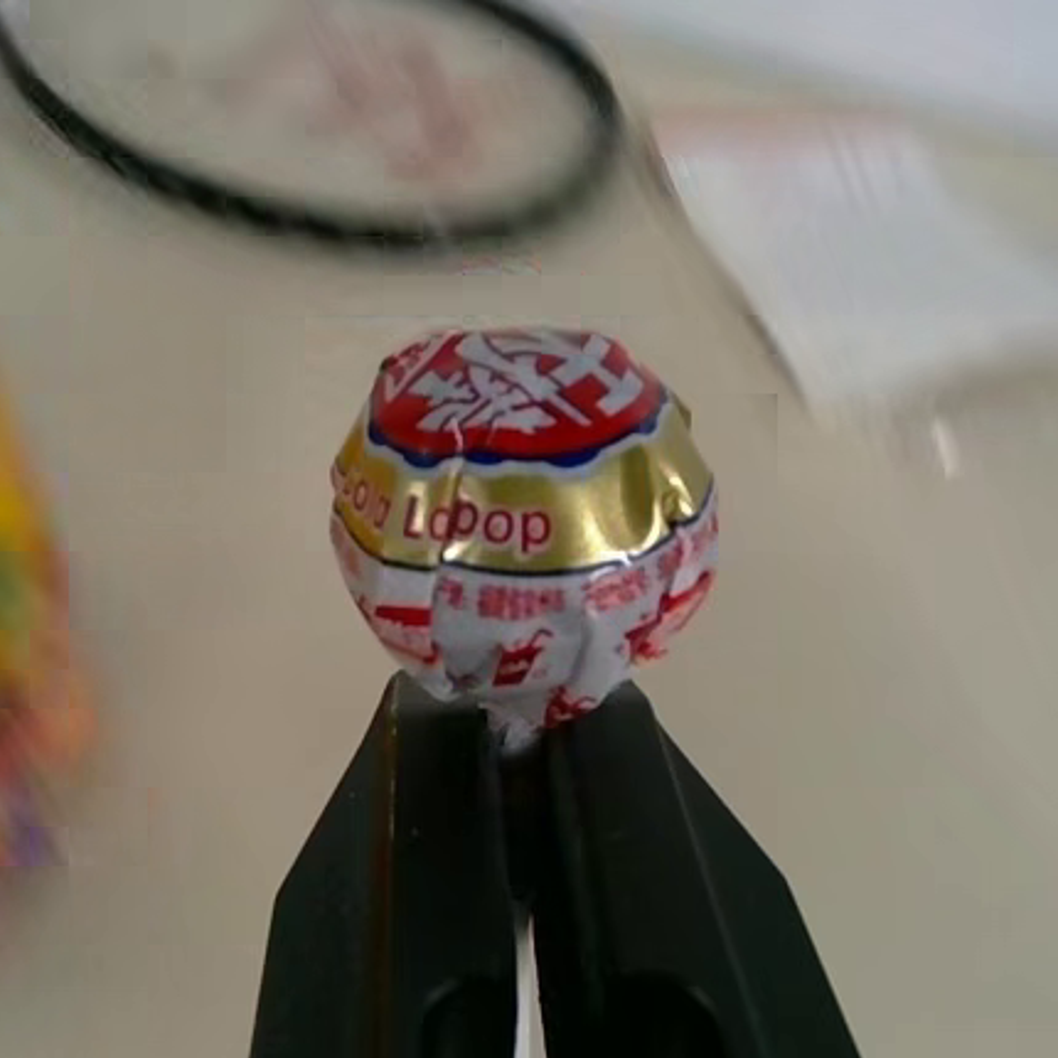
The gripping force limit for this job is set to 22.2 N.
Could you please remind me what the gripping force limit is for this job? The gripping force limit for this job is 22.2 N.
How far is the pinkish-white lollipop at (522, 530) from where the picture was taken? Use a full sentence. The distance between the lens and the pinkish-white lollipop at (522, 530) is 0.07 m.
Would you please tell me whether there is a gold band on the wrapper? Yes, there is.
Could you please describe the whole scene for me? A black gripper holds a wrapped lollipop, whose wrapper is red, gold and white, above a plain beige surface. In the blurry background there is a black loop at the top left and a whitish, flat-looking item at the upper right. Something brightly coloured, with yellow and orange areas, is partly visible at the left edge.
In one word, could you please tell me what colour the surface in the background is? Beige
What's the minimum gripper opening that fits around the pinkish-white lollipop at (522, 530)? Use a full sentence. The breadth of the pinkish-white lollipop at (522, 530) is about 0.03 m.
